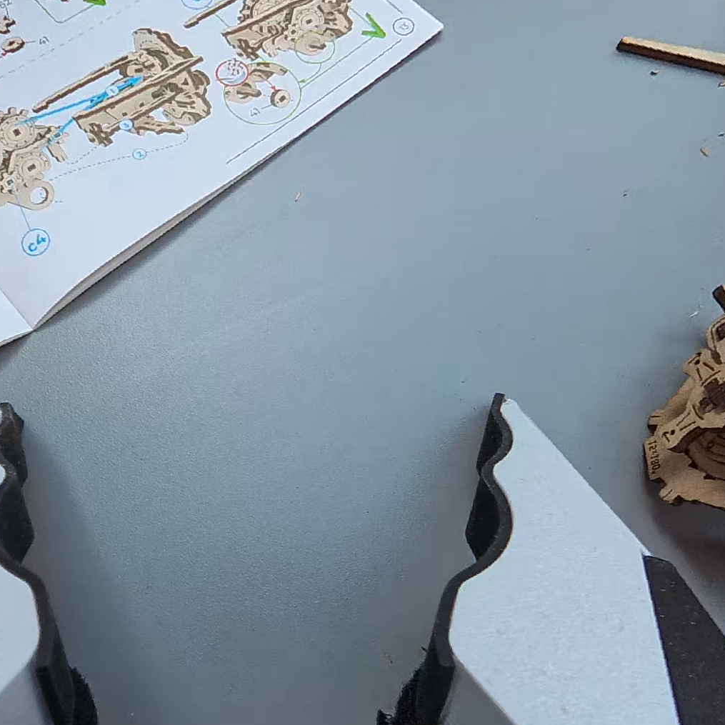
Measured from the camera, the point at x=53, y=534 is 12.5 centimeters away.
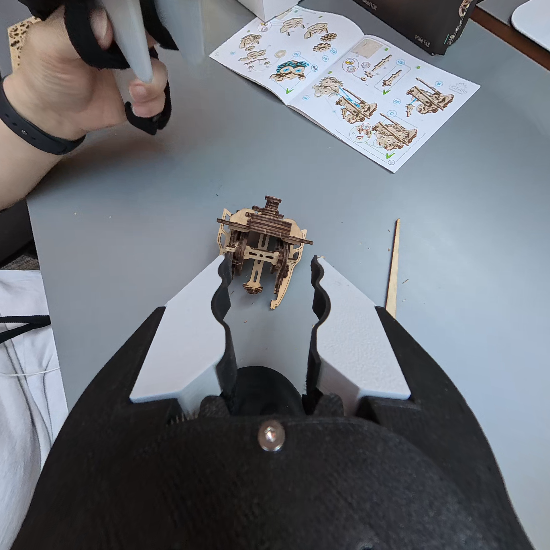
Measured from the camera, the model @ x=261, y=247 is 18.0 centimeters away.
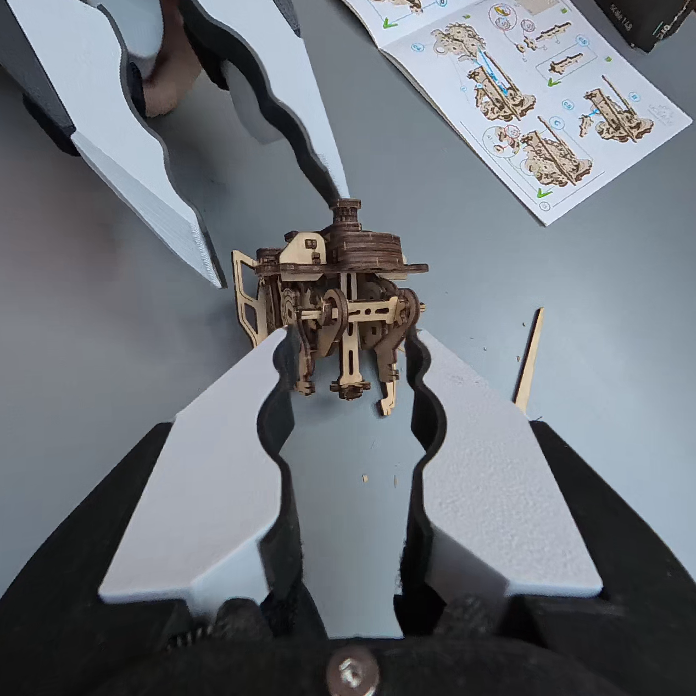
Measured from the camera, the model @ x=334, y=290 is 16.3 centimeters away.
